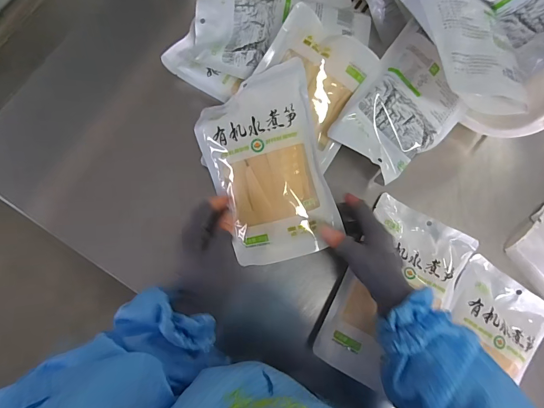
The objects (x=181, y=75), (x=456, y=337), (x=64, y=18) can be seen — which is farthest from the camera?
(x=64, y=18)

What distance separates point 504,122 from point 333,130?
264mm

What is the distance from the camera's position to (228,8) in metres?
0.476

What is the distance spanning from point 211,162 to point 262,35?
18.9 centimetres

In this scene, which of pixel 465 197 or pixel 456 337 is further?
pixel 465 197

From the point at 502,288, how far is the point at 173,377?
0.473 m

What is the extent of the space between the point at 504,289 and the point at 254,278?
37.6 cm

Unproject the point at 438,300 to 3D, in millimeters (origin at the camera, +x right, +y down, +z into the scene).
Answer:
(233, 134, 462)

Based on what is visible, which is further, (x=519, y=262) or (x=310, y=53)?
(x=519, y=262)

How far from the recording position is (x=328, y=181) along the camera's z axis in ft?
2.025

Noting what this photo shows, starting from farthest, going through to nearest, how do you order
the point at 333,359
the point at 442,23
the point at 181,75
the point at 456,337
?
the point at 181,75 → the point at 333,359 → the point at 442,23 → the point at 456,337

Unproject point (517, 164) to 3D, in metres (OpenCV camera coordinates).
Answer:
(0.417, -0.068, 0.553)

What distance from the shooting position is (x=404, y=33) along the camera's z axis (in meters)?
0.469

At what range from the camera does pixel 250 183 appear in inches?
17.79

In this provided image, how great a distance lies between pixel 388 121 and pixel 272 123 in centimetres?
16.2

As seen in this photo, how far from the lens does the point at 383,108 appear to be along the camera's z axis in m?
0.449

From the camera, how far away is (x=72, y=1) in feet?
5.047

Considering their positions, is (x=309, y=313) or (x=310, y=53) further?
(x=309, y=313)

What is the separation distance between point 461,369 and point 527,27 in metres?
0.469

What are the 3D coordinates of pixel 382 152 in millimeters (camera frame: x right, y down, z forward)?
(155, -72, 462)

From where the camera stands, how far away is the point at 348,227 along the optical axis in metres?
0.470

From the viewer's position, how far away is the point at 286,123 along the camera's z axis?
436 mm

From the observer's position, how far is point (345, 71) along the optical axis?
0.444 metres
